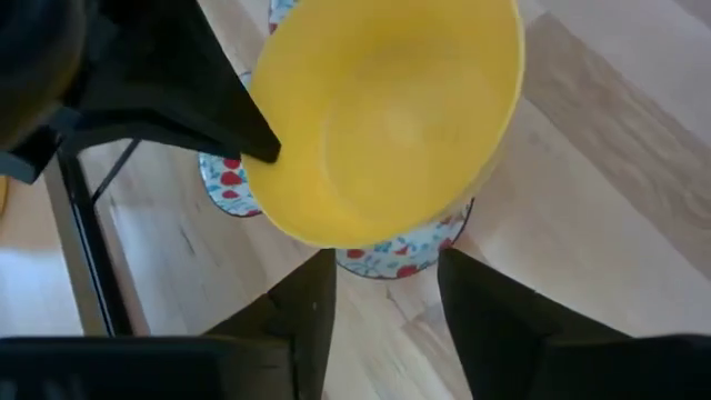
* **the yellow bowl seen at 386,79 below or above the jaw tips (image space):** above
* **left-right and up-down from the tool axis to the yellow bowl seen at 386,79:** 0.003 metres right / 0.052 metres up
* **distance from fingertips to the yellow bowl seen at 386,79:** 0.098 metres
